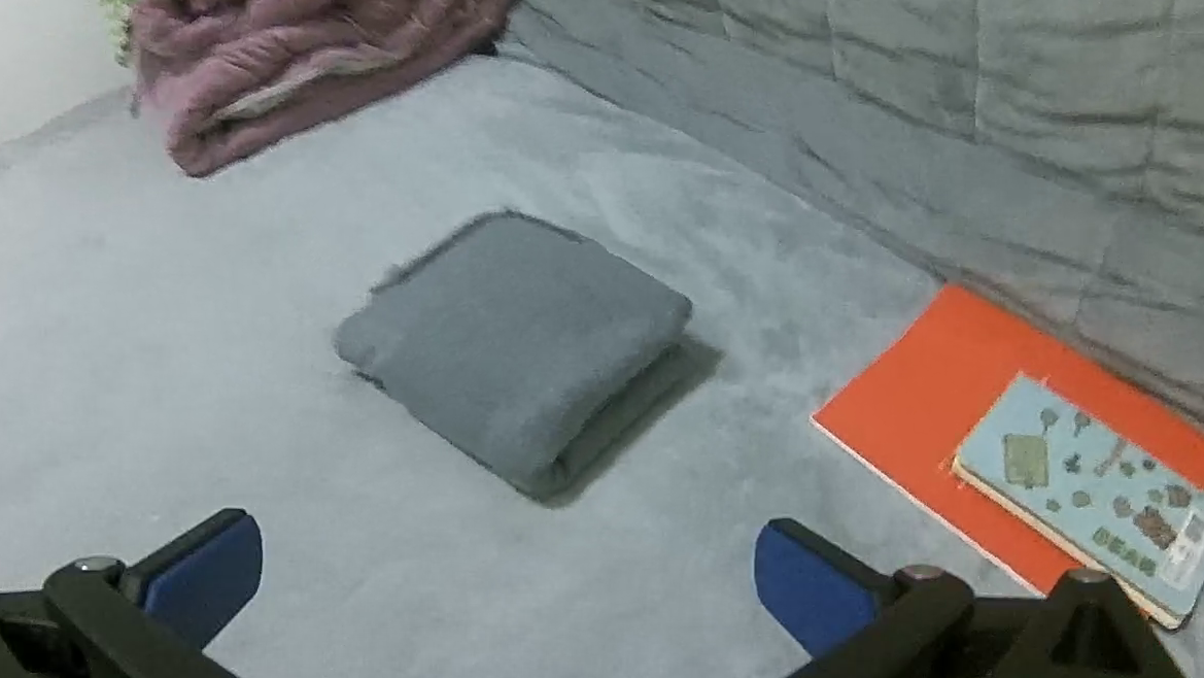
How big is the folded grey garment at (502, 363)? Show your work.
Physical span ≈ 14.5 cm
Opposite edges: (444, 439), (597, 242)
Apparent span = √((597 - 444)² + (439 - 242)²) = 249 px
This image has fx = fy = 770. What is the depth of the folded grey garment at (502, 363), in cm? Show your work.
Distance = focal length × physical span / apparent span = 770 × 14.5 / 249 = 44.8 cm
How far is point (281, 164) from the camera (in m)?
0.793
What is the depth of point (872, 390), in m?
0.380
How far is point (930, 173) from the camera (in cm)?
46.0
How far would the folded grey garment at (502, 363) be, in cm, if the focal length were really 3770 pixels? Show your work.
Distance = focal length × physical span / apparent span = 3770 × 14.5 / 249 = 219.5 cm
